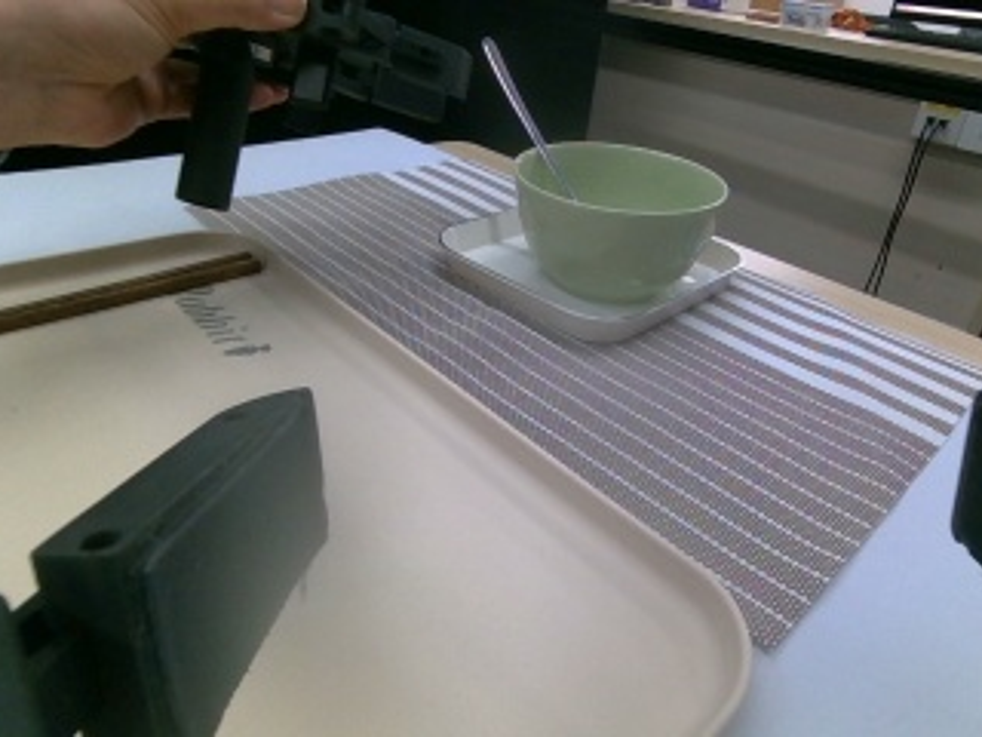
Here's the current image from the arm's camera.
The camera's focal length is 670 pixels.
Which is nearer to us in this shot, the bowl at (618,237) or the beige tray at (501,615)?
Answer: the beige tray
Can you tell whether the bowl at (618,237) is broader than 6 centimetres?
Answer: yes
